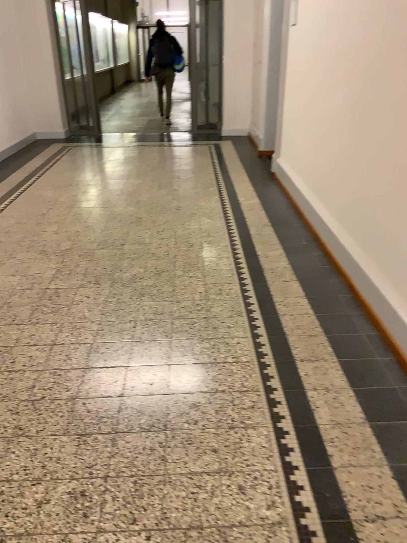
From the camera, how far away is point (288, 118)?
4484 millimetres

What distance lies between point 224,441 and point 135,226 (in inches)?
95.4

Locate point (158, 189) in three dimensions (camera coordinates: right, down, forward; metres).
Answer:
(-0.47, -0.82, 4.79)

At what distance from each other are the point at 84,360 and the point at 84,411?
1.15 ft

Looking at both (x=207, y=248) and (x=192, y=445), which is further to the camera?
(x=207, y=248)

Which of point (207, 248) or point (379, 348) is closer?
point (379, 348)

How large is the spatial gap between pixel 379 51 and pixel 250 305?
1518mm

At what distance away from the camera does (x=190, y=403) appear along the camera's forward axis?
1.91 metres

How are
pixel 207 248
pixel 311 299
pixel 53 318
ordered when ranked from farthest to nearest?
pixel 207 248
pixel 311 299
pixel 53 318

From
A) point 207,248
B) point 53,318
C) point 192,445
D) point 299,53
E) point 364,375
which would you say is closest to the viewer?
point 192,445

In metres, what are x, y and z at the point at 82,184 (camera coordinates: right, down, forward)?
(-1.32, -0.89, 4.96)

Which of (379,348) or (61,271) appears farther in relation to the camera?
(61,271)

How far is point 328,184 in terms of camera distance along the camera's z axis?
3203mm

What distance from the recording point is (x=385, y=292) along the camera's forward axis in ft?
7.58

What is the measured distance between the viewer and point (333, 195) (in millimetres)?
3117

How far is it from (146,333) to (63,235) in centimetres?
165

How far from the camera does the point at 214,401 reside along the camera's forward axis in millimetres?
1924

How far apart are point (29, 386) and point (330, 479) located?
4.33 feet

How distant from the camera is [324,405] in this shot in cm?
189

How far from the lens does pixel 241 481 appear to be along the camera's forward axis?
5.12 ft

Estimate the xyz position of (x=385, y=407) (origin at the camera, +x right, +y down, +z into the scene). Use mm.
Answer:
(757, 585, 1854)

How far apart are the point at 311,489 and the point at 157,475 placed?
0.54 metres

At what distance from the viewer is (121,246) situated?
3.47 m
